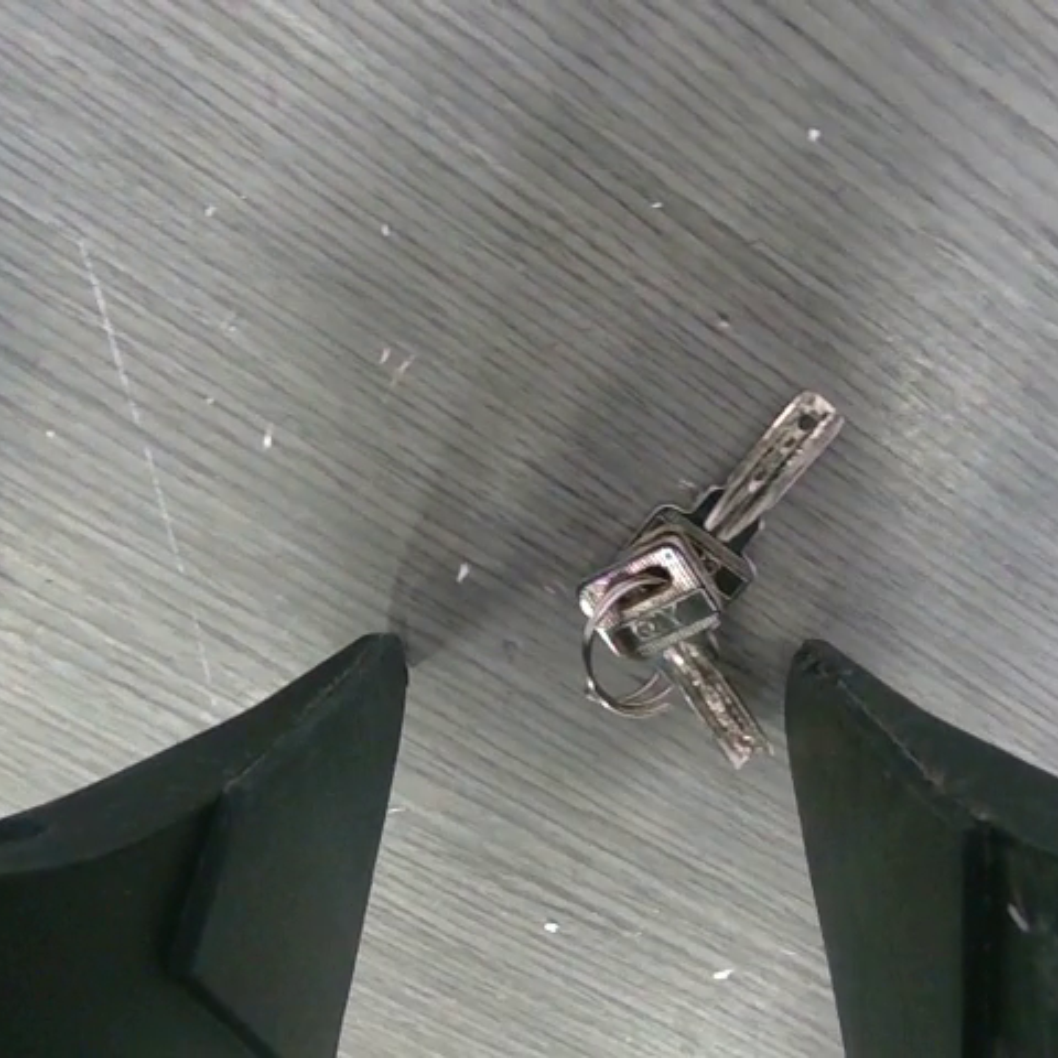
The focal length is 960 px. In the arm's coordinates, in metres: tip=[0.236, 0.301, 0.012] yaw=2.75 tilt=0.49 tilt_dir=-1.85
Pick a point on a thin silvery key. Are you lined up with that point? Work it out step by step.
Thin silvery key: at (677, 574)
Where the gripper would land: (586, 651)
Offset right in the image: about 0.014 m
Offset up in the image: about 0.016 m
Image right, in the arm's axes = (cos(yaw), sin(yaw)) = (cos(2.75), sin(2.75)) = (-0.924, 0.382)
Image up, in the arm's axes = (-sin(yaw), cos(yaw)) = (-0.382, -0.924)
Move = offset right * image right + offset up * image up = 0.014 * (-0.924, 0.382) + 0.016 * (-0.382, -0.924) = (-0.019, -0.009) m
Target = tip + move = (0.236, 0.301) + (-0.019, -0.009) = (0.217, 0.292) m
Distance to move = sqrt((-0.019)^2 + (-0.009)^2) = 0.021 m
Lined up (within 0.02 m)? 0.021 >= 0.02, so no
